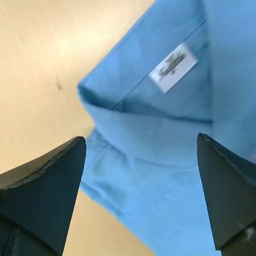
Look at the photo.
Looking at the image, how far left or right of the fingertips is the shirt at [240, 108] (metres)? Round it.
Right: 0.07 m.
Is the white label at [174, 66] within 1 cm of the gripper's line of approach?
No.
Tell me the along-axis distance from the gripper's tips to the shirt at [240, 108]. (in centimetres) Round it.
3 cm.
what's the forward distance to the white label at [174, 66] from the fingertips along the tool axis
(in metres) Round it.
0.06 m.
